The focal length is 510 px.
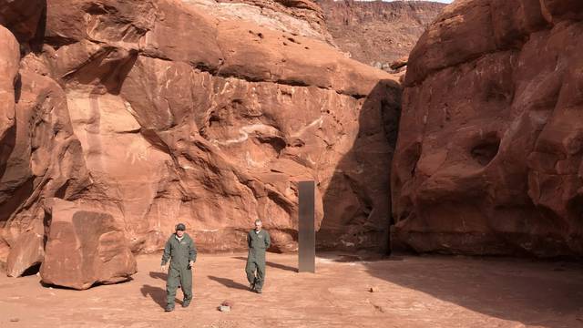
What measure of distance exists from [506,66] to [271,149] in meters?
7.58

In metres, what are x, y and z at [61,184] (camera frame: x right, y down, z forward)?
(-5.39, 0.48, 11.85)

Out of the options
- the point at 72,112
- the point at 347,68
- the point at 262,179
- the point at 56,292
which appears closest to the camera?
the point at 56,292

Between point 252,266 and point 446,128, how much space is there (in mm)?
8515

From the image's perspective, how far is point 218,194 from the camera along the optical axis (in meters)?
15.2

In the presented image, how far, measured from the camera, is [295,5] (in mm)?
24172

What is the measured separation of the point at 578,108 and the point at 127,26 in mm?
11129

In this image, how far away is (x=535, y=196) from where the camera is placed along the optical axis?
10.8 meters

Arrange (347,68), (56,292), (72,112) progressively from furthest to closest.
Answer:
(347,68) > (72,112) > (56,292)

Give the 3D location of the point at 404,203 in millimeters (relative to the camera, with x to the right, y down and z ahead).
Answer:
(3742, 1307, 16672)

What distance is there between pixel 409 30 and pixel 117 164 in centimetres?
5327

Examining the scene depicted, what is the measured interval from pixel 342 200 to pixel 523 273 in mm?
7063

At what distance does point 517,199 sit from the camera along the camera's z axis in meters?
12.5

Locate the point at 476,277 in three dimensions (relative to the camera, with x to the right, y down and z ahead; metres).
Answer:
(4.04, 2.47, 11.02)

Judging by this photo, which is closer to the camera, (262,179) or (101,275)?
(101,275)

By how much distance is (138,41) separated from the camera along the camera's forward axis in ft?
46.3

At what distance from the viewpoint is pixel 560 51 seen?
35.8 ft

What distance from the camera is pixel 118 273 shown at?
9.62 m

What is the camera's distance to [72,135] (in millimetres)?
12383

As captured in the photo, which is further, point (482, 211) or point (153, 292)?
point (482, 211)

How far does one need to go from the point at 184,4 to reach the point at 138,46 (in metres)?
2.34

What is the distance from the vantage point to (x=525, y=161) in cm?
1150

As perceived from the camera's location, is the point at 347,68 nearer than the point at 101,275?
No
